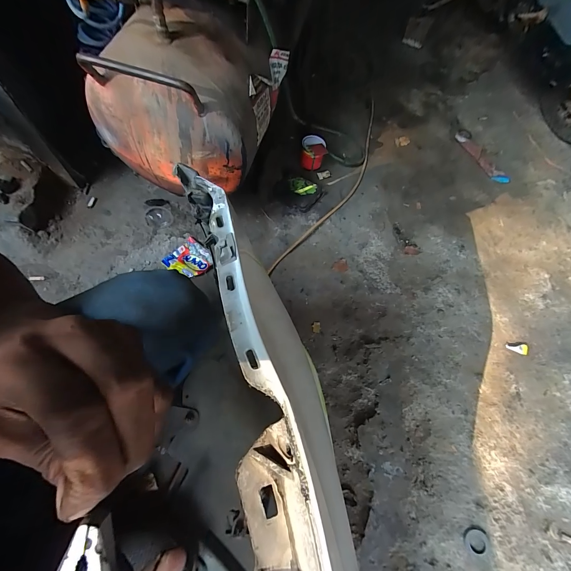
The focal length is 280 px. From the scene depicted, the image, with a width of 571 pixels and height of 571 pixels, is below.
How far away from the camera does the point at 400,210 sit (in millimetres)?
862

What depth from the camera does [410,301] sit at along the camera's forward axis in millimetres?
727

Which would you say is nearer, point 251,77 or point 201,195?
point 201,195

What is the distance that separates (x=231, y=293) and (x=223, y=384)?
45.3 centimetres

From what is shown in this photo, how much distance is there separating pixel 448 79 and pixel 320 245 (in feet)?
3.346

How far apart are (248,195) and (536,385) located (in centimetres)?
86.1

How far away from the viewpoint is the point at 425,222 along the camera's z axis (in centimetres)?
84.6

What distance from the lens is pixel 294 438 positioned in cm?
14.4

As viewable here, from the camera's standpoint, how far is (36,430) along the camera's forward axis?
5.35 inches

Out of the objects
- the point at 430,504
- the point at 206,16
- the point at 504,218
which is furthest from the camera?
the point at 504,218

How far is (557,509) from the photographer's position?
55.1 centimetres

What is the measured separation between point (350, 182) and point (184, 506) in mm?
914

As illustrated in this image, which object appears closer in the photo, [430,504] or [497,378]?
[430,504]

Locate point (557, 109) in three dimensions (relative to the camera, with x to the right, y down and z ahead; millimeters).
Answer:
(981, -633, 1006)

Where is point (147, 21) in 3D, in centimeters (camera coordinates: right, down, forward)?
(-21.2, -40.4, 42.8)

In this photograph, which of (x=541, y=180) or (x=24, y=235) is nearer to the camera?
(x=24, y=235)

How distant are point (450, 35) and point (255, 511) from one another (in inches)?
70.29

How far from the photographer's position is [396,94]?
1.043 m

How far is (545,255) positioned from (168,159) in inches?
40.41

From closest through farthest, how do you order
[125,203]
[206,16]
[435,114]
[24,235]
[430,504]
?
[206,16]
[430,504]
[24,235]
[125,203]
[435,114]

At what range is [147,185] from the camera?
80.0 cm

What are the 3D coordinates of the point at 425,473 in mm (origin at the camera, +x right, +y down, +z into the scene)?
(283, 379, 563)

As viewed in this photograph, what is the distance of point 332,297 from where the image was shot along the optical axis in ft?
2.412
